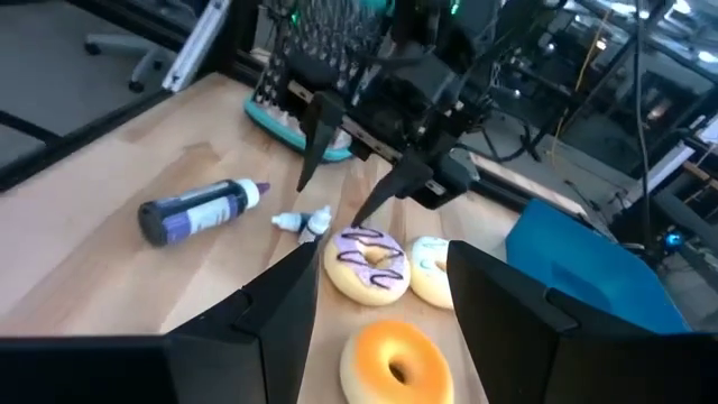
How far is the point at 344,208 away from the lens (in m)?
0.412

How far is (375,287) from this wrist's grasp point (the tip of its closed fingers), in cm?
19.7

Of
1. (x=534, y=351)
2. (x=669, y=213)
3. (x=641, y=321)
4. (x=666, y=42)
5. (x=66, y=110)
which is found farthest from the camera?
(x=666, y=42)

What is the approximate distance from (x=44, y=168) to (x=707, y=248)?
3.799 metres

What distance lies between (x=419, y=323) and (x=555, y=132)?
5.008m

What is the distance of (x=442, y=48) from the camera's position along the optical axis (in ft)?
1.056

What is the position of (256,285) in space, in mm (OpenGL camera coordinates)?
(-21, -18, -76)

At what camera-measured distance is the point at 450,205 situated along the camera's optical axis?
529mm

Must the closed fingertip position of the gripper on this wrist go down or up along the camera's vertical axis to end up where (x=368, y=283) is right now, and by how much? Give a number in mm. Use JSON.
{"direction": "down", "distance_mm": 50}

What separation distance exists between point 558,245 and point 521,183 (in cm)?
24.2

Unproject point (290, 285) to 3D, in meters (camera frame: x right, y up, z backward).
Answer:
(-0.014, -0.018, -0.076)

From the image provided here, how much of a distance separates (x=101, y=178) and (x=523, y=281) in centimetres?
33.0

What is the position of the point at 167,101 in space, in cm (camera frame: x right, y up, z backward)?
(-22.3, 11.5, -42.7)

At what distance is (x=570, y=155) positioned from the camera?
4715 millimetres

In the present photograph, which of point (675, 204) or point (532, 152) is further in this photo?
point (532, 152)

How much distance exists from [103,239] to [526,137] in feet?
15.795

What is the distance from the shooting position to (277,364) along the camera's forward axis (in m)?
0.067

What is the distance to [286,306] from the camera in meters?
0.071

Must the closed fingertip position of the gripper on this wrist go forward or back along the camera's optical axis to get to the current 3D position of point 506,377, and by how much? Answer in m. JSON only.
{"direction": "back", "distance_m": 0.035}

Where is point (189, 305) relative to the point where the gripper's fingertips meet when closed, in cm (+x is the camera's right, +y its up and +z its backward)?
(-12.4, -5.4, -13.7)

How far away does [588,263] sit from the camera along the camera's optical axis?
1.683ft

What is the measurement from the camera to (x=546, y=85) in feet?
14.120

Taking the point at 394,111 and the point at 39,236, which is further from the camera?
the point at 394,111

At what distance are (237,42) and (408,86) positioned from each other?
347mm

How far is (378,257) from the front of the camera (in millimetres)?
339

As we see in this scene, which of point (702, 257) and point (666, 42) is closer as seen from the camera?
point (702, 257)

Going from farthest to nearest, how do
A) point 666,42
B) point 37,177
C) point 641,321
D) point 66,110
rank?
point 666,42 > point 66,110 > point 641,321 > point 37,177
